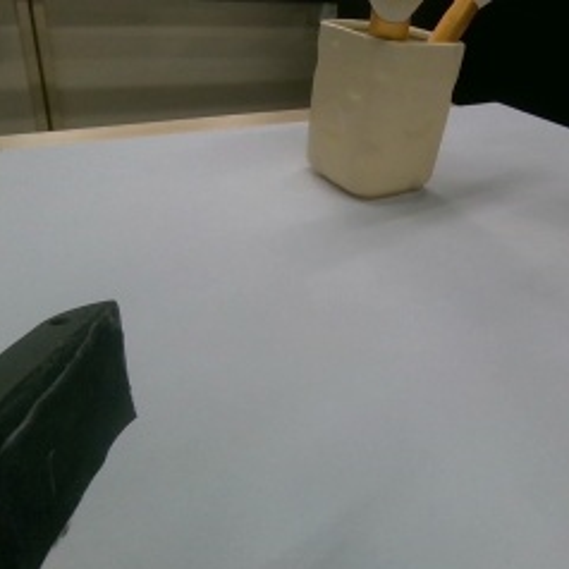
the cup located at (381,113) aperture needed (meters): 0.096
